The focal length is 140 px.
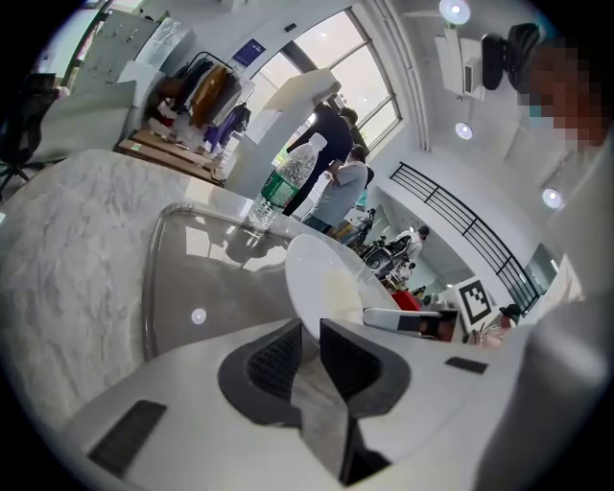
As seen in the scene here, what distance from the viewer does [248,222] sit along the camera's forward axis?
0.962 ft

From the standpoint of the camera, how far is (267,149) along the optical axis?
1.27 meters

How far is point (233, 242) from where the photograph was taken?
0.22 m

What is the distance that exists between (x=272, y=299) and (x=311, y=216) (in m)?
1.36

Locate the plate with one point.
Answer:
[321,279]

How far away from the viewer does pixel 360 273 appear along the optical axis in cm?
63.1

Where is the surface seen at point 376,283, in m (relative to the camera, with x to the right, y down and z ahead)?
(0.364, 0.200, 0.727)

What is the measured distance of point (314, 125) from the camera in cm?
100.4

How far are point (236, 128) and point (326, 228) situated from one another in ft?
6.85

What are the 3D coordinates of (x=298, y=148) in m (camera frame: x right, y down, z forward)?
(-0.020, -0.190, 0.247)

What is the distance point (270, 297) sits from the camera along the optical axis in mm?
194

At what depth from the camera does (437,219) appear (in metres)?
3.32

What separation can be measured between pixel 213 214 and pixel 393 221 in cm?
693.0

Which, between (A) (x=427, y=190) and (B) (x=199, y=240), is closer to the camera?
(B) (x=199, y=240)

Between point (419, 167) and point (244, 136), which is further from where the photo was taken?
point (419, 167)

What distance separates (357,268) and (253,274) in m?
0.55

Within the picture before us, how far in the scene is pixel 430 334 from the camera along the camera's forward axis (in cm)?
13.7

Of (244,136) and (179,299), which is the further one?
(244,136)
